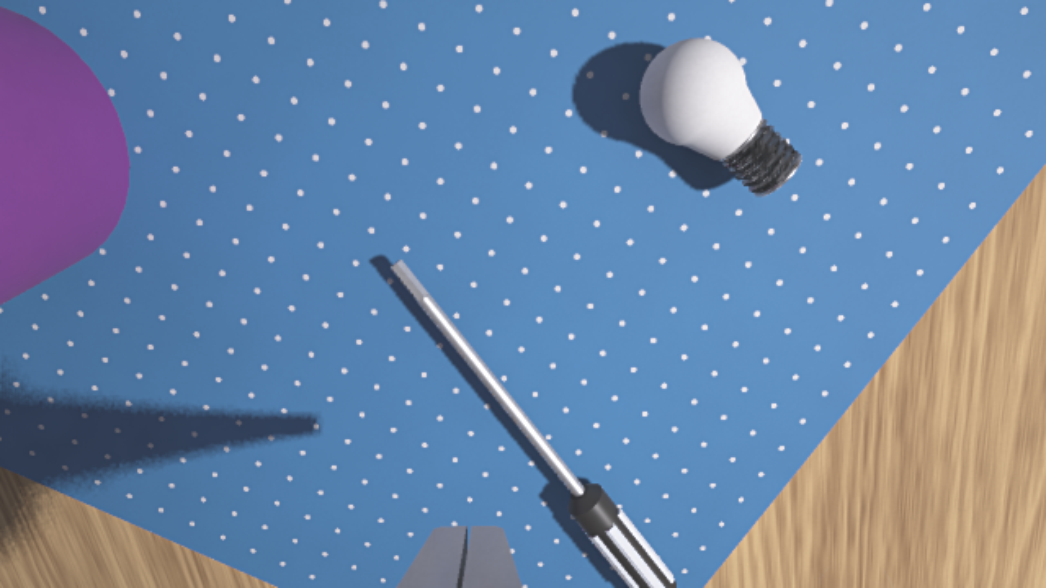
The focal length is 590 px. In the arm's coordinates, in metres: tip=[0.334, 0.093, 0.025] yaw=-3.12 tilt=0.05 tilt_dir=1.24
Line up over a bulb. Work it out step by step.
Bulb: pixel (715, 113)
Where the gripper would land: (489, 407)
Offset right in the image ≈ 0.045 m
Offset up in the image ≈ 0.071 m
Image right, in the arm's axes = (cos(yaw), sin(yaw)) = (cos(-3.12), sin(-3.12)) = (-1.000, -0.022)
Image up, in the arm's axes = (-sin(yaw), cos(yaw)) = (0.022, -1.000)
Move = offset right × image right + offset up × image up = 0.045 × (-1.000, -0.022) + 0.071 × (0.022, -1.000) = (-0.043, -0.072) m
Goal = tip + move = (0.334, 0.093) + (-0.043, -0.072) = (0.291, 0.021) m
Distance to move = √((-0.043)² + (-0.072)²) = 0.084 m
Lined up already (within 0.02 m)? 0.084 ≥ 0.02, so no
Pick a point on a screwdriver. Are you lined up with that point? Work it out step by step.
Screwdriver: pixel (585, 495)
Where the gripper would land: (489, 407)
Offset right in the image ≈ 0.024 m
Offset up in the image ≈ -0.020 m
Image right, in the arm's axes = (cos(yaw), sin(yaw)) = (cos(-3.12), sin(-3.12)) = (-1.000, -0.022)
Image up, in the arm's axes = (-sin(yaw), cos(yaw)) = (0.022, -1.000)
Move = offset right × image right + offset up × image up = 0.024 × (-1.000, -0.022) + (-0.020) × (0.022, -1.000) = (-0.024, 0.019) m
Goal = tip + move = (0.334, 0.093) + (-0.024, 0.019) = (0.310, 0.112) m
Distance to move = √((-0.024)² + 0.019²) = 0.031 m
Lined up (within 0.02 m)? 0.031 ≥ 0.02, so no
